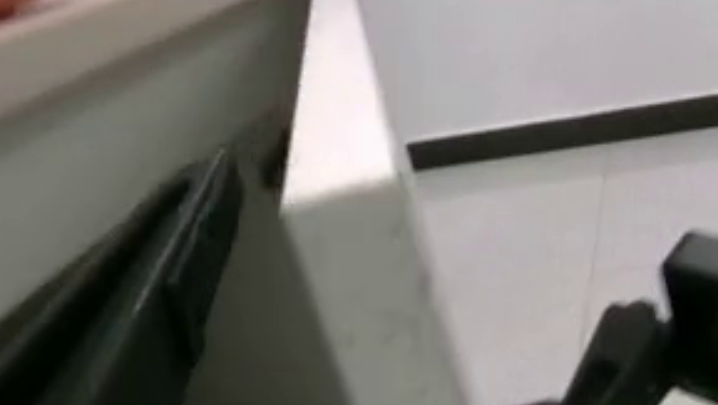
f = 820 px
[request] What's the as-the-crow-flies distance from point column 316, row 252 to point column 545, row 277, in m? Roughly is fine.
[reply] Roughly 1.2 m.
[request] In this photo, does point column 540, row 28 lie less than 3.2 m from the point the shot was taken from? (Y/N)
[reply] Y
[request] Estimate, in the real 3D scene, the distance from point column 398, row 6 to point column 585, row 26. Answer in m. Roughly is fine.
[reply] They're about 0.3 m apart.
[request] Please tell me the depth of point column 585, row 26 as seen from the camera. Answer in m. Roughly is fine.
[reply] About 1.4 m.
